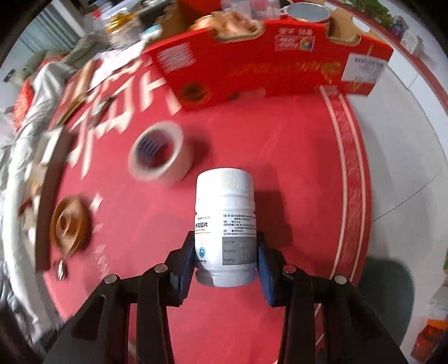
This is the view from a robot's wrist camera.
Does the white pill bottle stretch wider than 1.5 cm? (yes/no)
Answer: yes
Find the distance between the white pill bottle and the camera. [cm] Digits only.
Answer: 9.4
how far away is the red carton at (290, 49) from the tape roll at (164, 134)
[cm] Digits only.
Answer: 14.8
